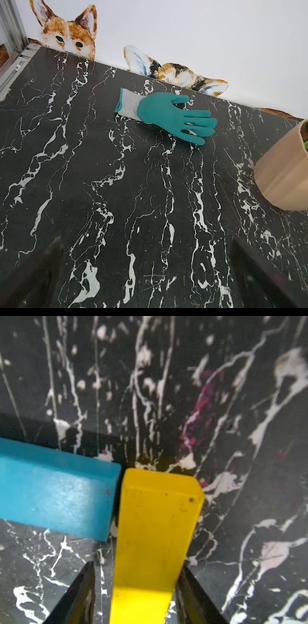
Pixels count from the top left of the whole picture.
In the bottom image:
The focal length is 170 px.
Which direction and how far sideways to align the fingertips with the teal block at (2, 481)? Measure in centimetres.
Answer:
left: 5.1
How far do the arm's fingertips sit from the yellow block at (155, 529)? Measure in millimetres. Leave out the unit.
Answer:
42
